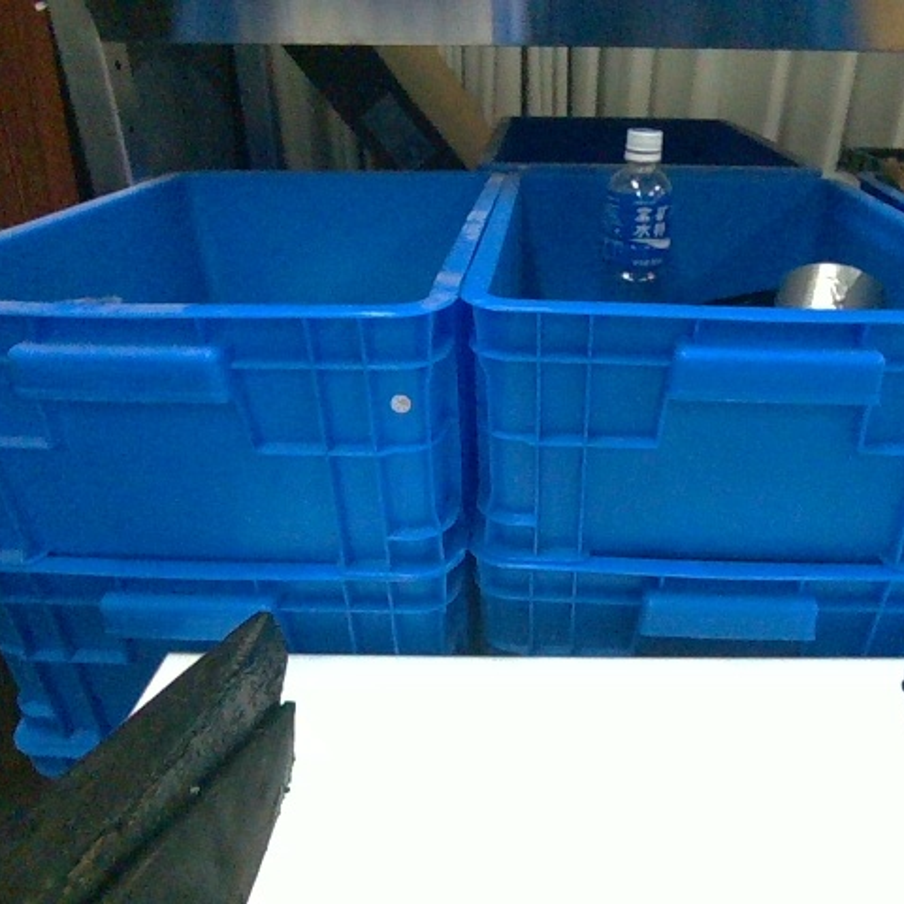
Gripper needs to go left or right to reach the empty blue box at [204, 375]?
Left.
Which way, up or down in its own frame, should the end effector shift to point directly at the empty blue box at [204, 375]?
Down.
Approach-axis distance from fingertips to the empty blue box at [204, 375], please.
10.3 inches.
